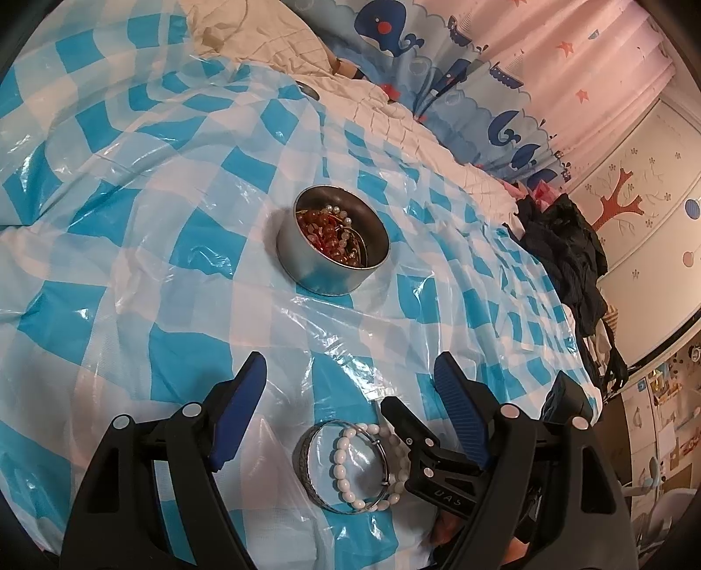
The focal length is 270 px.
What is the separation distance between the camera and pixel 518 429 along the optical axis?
0.06 meters

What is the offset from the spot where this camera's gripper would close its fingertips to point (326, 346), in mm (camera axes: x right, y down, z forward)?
(-16, 10, 67)

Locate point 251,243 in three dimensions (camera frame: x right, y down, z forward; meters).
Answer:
(-0.084, -0.037, 0.223)

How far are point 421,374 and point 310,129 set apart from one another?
346 millimetres

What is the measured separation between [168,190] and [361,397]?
22.6 centimetres

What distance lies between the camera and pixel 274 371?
0.538 ft

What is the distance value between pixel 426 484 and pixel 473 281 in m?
0.32

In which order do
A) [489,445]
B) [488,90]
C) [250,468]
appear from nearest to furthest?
[489,445]
[250,468]
[488,90]

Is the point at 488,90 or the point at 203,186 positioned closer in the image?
the point at 203,186

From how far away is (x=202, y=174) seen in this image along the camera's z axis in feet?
0.66

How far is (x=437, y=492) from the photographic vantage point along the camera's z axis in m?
0.11

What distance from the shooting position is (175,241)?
0.17m

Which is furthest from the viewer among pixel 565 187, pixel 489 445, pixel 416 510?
pixel 565 187

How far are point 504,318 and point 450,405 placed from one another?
1.299 feet

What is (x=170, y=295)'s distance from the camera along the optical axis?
0.512 feet

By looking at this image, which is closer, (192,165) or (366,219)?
(192,165)

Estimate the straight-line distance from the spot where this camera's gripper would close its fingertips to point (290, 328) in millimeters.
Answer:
71

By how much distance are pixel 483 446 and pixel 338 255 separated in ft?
0.67

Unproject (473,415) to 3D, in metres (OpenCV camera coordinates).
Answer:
(0.041, 0.043, 0.075)

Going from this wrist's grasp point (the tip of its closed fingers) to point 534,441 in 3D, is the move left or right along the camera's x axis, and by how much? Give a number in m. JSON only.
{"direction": "right", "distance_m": 0.054}

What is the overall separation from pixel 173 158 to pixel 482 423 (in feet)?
0.92

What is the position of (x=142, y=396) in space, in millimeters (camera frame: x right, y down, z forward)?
(-107, 57, 102)

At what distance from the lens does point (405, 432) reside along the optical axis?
0.16m

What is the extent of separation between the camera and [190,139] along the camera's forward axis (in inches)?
7.54

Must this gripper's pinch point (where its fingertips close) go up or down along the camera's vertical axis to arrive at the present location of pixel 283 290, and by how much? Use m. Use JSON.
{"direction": "up", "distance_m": 0.031}

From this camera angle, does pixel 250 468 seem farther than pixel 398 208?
No

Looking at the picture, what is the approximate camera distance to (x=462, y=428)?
3.19 inches
